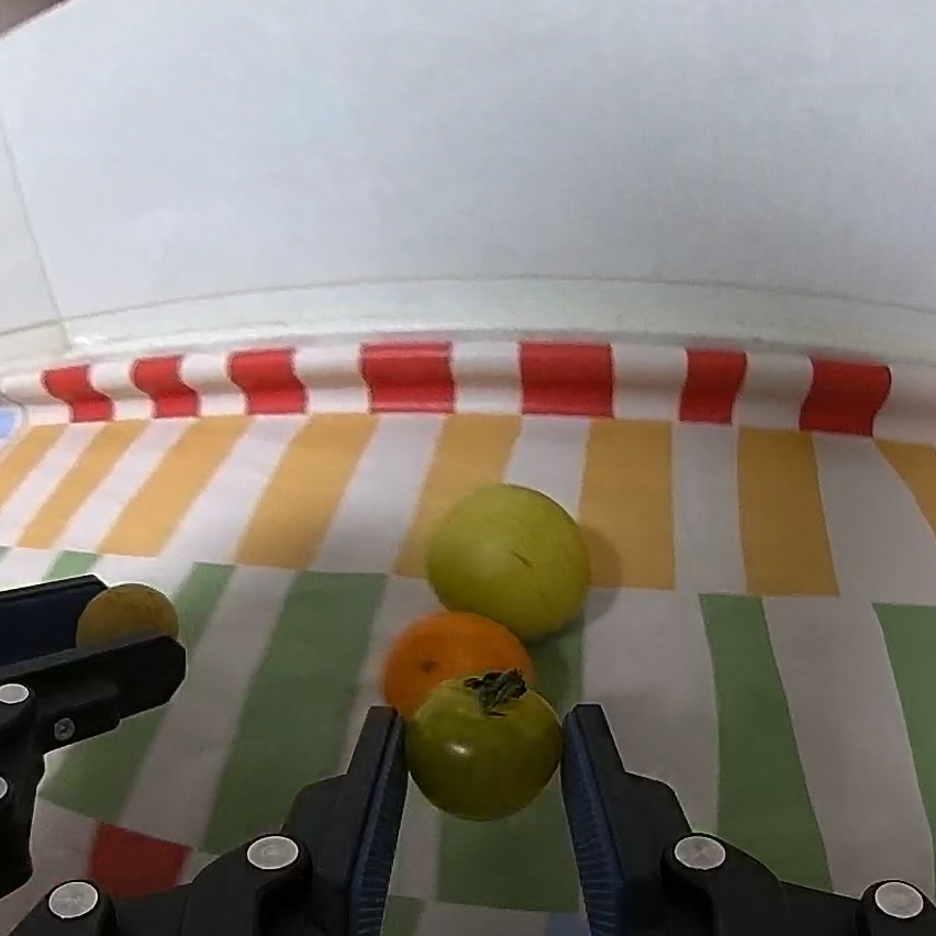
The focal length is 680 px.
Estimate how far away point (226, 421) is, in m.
0.339
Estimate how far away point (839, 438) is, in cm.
29.1
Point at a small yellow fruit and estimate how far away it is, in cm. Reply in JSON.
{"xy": [122, 612], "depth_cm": 14.3}
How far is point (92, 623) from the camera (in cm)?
14.1
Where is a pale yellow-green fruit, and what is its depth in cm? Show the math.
Position in the image: (507, 557)
Opposite edges: (438, 526), (587, 590)
Size in the image = √((587 − 438)² + (590 − 526)²) = 162 px
Physical size ≈ 4.9 cm
Depth = focal length × physical size / size in the image = 680 × 4.9 / 162 = 20.6 cm
